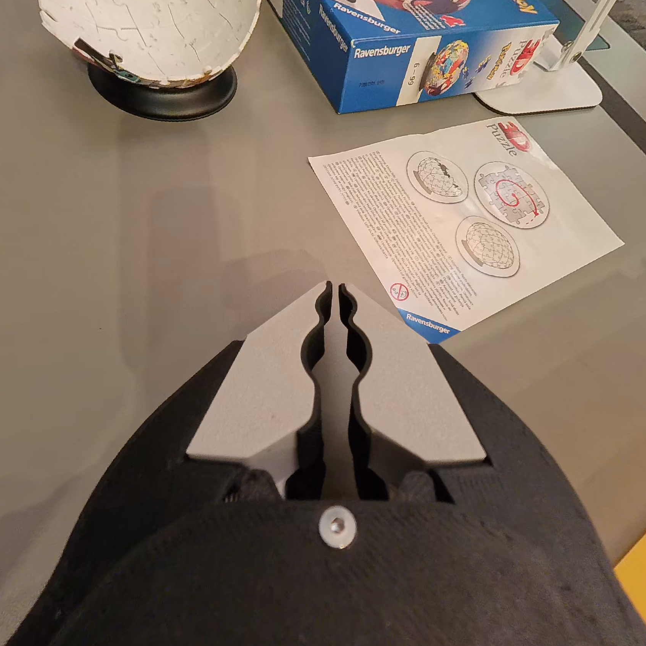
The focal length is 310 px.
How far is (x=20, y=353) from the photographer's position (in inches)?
5.55

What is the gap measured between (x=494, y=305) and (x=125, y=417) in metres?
0.21

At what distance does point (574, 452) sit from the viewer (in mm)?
166

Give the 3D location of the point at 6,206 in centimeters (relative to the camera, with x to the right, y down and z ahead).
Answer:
(-16.0, -6.0, 16.3)

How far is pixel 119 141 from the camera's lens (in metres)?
0.19

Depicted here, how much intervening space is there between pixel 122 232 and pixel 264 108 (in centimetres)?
13.4

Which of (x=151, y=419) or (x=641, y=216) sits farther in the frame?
(x=641, y=216)

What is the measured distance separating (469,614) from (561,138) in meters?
0.37

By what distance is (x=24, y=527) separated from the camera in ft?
0.40

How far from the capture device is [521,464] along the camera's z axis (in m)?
0.06

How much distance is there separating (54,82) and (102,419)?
212mm

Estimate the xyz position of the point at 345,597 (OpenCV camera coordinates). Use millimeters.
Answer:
(3, 38, 43)

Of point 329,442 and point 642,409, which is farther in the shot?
point 642,409

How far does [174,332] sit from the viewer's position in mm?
155

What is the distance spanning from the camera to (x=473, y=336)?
18.2cm

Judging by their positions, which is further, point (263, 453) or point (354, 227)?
point (354, 227)

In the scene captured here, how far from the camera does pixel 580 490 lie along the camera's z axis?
15.9 cm

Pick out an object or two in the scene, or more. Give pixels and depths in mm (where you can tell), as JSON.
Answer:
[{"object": "instruction leaflet", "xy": [465, 227], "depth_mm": 213}, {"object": "half-built puzzle ball", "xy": [147, 24], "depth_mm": 210}, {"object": "black ring stand", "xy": [163, 95]}, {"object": "grey table", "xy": [127, 246], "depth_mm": 166}, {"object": "blue puzzle box", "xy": [406, 28], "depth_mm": 199}]
